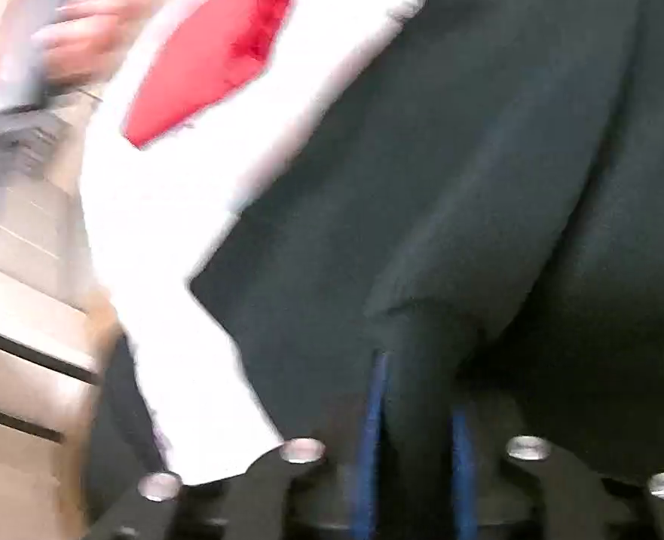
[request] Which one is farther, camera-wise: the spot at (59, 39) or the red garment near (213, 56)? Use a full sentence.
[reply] Given the spot at (59, 39) and the red garment near (213, 56), the farther one from the lens is the red garment near (213, 56).
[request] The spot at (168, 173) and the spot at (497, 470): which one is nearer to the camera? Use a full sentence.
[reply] The spot at (168, 173) and the spot at (497, 470) differ in depth, and the closer of them is the spot at (497, 470).
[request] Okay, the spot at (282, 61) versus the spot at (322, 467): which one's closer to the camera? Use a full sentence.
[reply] Between the spot at (282, 61) and the spot at (322, 467), the one closer to the camera is the spot at (322, 467).
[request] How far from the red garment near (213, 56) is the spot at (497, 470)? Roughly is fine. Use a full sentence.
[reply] From the spot at (497, 470) to the red garment near (213, 56) it is 0.50 m.
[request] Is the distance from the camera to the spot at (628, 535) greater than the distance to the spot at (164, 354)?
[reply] No.
